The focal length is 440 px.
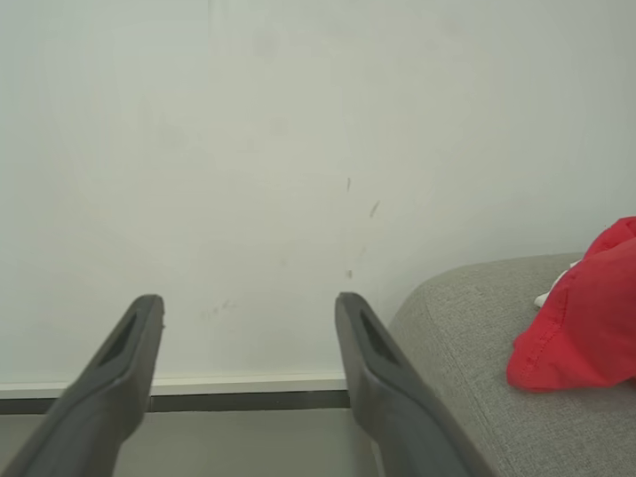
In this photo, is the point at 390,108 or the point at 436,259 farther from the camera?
the point at 436,259

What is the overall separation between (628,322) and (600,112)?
0.37 metres

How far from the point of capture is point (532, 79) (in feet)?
1.70

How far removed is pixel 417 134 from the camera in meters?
0.53

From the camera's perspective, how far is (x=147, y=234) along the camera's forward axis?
560mm

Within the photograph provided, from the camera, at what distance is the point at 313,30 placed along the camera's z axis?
0.49m

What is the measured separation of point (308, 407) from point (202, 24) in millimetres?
559

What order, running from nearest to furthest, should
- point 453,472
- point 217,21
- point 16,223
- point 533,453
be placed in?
point 453,472, point 533,453, point 217,21, point 16,223

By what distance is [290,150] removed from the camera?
20.95 inches

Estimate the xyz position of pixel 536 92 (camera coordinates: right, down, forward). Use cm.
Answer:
(23.9, -15.9, 52.3)

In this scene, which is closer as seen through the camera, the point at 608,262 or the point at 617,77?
the point at 608,262

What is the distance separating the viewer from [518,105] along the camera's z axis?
527 millimetres

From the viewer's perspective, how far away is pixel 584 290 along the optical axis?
0.903 feet

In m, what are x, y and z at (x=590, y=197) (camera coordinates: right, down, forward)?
(0.333, -0.048, 0.573)

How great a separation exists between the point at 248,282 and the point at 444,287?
276 mm

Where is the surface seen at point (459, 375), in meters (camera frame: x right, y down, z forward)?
(0.108, 0.105, 0.329)

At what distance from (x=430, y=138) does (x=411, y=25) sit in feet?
0.39

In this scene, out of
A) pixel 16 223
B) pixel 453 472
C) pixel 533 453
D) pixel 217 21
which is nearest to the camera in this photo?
pixel 453 472

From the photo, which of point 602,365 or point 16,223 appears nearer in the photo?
point 602,365

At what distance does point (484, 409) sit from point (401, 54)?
0.38m

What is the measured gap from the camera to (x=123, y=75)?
490 millimetres

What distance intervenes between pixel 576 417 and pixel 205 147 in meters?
0.45

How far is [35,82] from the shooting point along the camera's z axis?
0.48 metres
